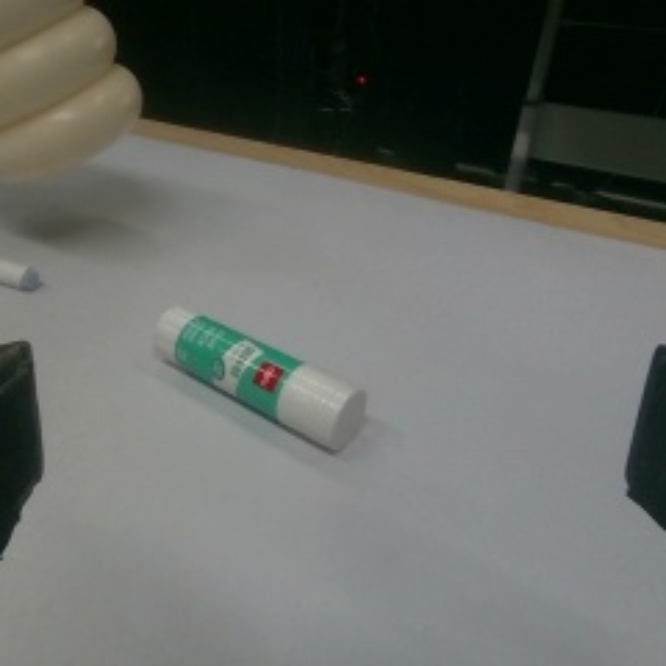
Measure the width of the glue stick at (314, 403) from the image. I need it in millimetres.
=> My estimate is 24 mm.
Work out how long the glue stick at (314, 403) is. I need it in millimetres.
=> That's around 98 mm.
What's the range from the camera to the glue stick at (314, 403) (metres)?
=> The camera is 0.22 m from the glue stick at (314, 403).
